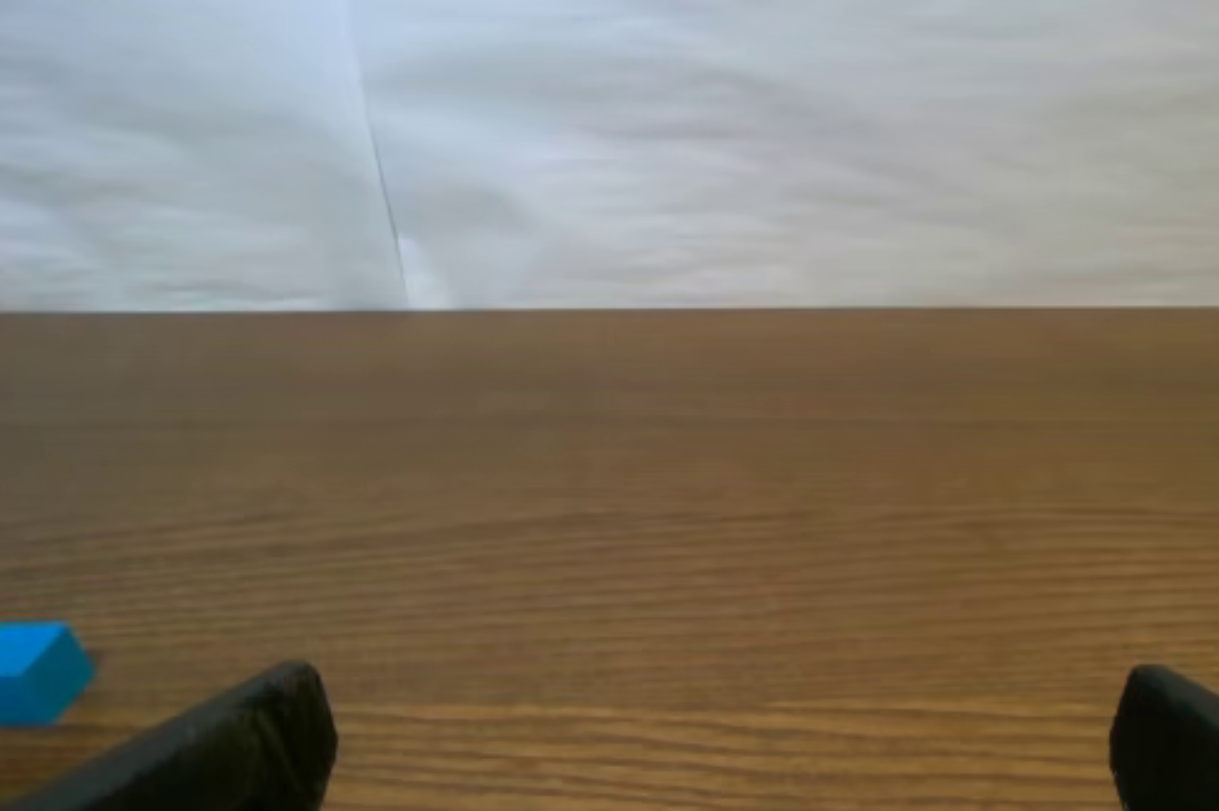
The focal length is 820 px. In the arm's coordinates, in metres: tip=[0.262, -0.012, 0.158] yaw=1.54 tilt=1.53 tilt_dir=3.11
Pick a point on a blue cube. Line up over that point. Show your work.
Blue cube: at (21, 675)
Where the gripper would land: below the image
Error right in the image ≈ -0.256 m
Error up in the image ≈ 0.138 m
Image right, in the arm's axes = (cos(yaw), sin(yaw)) = (cos(1.54), sin(1.54)) = (0.031, 1.000)
Image up, in the arm's axes = (-sin(yaw), cos(yaw)) = (-1.000, 0.031)
Move = error right × image right + error up × image up = -0.256 × (0.031, 1.000) + 0.138 × (-1.000, 0.031) = (-0.146, -0.252) m
New position = tip + move = (0.262, -0.012) + (-0.146, -0.252) = (0.116, -0.264) m
Length of the move = √((-0.146)² + (-0.252)²) = 0.291 m
Lined up before moving (within 0.02 m)? 0.291 ≥ 0.02, so no
